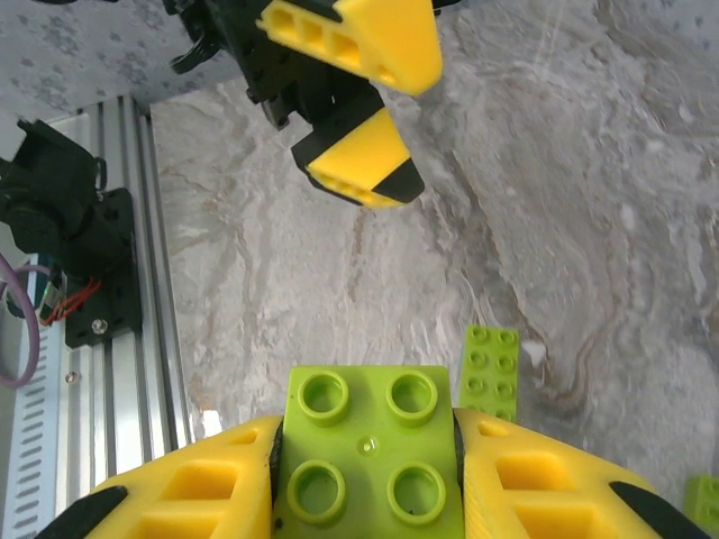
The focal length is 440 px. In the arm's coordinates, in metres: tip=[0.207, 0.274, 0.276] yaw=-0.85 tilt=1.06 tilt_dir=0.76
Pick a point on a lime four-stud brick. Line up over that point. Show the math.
Lime four-stud brick: pixel (365, 449)
Spot straight below the gripper: (365, 435)
Error right in the image ≈ 0.001 m
Error up in the image ≈ -0.006 m
Image right, in the arm's axes = (cos(yaw), sin(yaw)) = (cos(-0.85), sin(-0.85)) = (0.660, -0.751)
Image up, in the arm's axes = (-sin(yaw), cos(yaw)) = (0.751, 0.660)
Move = error right × image right + error up × image up = 0.001 × (0.660, -0.751) + (-0.006) × (0.751, 0.660) = (-0.004, -0.005) m
Target = tip + move = (0.207, 0.274) + (-0.004, -0.005) = (0.203, 0.269) m
Length of the move = √((-0.004)² + (-0.005)²) = 0.006 m
Lined up before the move (within 0.02 m)? 0.006 < 0.02, so yes
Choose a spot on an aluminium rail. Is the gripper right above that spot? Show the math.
Aluminium rail: pixel (153, 293)
Spot straight below the gripper: (365, 435)
Error right in the image ≈ -0.234 m
Error up in the image ≈ 0.216 m
Image right, in the arm's axes = (cos(yaw), sin(yaw)) = (cos(-0.85), sin(-0.85)) = (0.660, -0.751)
Image up, in the arm's axes = (-sin(yaw), cos(yaw)) = (0.751, 0.660)
Move = error right × image right + error up × image up = -0.234 × (0.660, -0.751) + 0.216 × (0.751, 0.660) = (0.008, 0.318) m
Target = tip + move = (0.207, 0.274) + (0.008, 0.318) = (0.215, 0.592) m
Length of the move = √(0.008² + 0.318²) = 0.318 m
Lined up (within 0.02 m)? 0.318 ≥ 0.02, so no
